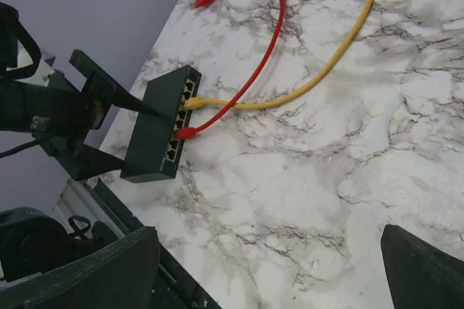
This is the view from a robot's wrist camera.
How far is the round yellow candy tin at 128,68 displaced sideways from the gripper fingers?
Round yellow candy tin not found.
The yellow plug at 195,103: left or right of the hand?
Left.
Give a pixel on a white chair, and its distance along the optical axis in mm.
Not in view.
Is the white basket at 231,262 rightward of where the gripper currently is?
Not in this picture.
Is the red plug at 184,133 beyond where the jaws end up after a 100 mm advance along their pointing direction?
Yes.
